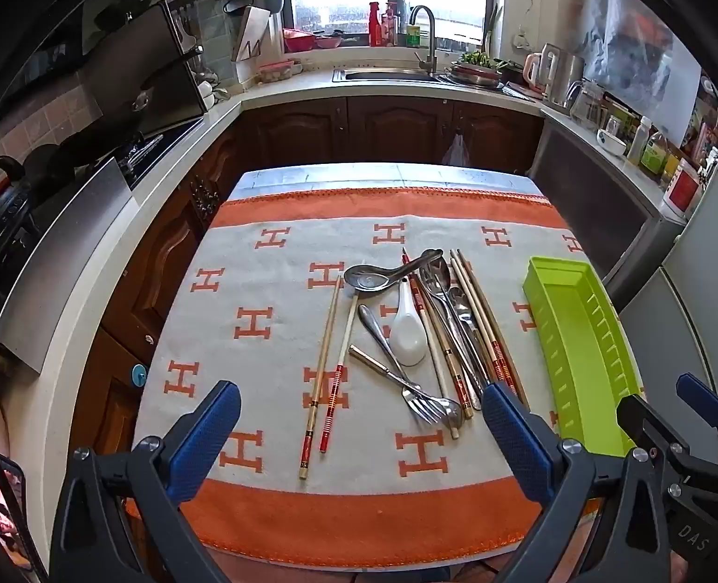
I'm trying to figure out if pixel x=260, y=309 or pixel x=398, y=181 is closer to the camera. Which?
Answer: Pixel x=260, y=309.
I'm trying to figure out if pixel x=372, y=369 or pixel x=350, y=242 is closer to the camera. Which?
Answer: Pixel x=372, y=369.
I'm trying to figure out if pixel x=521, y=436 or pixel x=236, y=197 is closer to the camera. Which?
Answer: Pixel x=521, y=436.
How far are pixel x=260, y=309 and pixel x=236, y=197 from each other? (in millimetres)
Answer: 294 mm.
